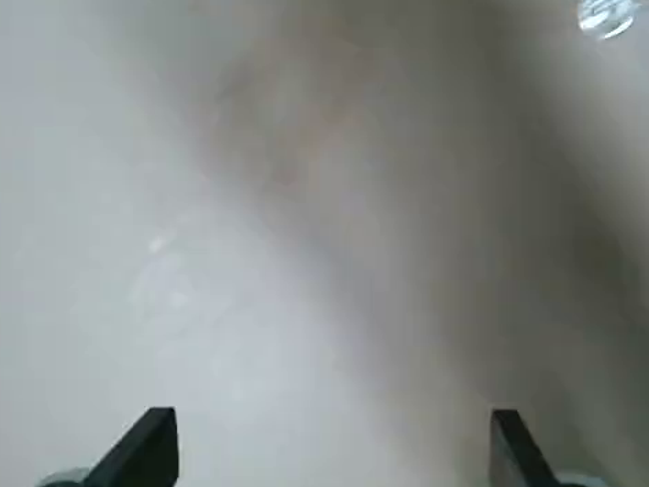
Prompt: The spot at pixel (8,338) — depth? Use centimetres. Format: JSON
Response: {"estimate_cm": 48.8}

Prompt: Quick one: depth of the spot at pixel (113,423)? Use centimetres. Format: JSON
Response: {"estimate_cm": 51.6}

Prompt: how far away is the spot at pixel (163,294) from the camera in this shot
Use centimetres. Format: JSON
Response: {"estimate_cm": 50.2}

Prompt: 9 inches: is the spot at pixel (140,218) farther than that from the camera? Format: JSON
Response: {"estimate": true}

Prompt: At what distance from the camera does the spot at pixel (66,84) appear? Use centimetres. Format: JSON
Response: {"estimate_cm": 45.7}

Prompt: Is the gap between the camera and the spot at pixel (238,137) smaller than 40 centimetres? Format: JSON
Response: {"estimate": false}

